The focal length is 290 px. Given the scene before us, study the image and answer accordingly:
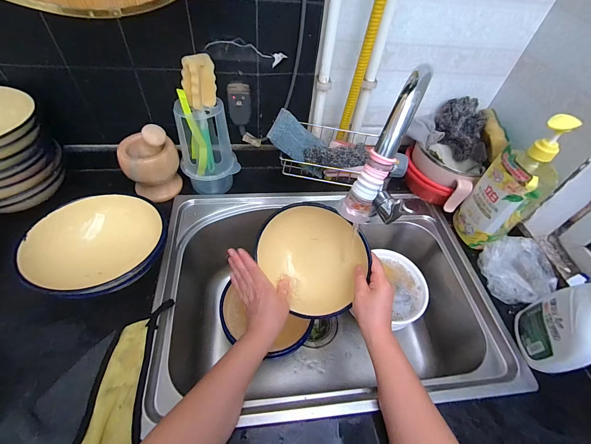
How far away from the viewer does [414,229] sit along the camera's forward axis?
0.628m

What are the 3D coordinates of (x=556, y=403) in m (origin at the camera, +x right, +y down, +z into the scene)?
(0.381, 0.264, 0.426)

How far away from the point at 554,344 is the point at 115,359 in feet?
2.045

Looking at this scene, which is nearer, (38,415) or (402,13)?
(38,415)

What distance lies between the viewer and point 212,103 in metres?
0.524

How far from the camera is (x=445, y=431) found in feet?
1.138

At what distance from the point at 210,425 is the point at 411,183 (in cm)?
59.8

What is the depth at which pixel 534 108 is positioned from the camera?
564mm

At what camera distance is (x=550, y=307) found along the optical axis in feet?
1.426

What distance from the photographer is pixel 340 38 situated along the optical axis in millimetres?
518

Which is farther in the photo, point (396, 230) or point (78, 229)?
point (396, 230)

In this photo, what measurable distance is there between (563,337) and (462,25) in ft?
1.752

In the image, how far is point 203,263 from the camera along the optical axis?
595 millimetres

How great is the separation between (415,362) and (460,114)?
518 mm

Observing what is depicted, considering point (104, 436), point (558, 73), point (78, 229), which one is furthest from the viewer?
point (558, 73)

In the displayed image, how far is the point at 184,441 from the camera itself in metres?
0.307

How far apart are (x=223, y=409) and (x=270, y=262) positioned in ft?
0.843

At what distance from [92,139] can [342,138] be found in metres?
0.517

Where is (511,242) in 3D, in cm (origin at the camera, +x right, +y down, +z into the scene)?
(41.3, 3.9, 55.9)

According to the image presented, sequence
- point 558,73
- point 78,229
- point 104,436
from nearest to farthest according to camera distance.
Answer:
point 104,436 → point 78,229 → point 558,73

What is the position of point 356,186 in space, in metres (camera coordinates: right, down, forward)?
(0.071, -0.041, 0.339)

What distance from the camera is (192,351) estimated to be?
0.569 m

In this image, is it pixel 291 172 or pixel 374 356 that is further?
pixel 291 172
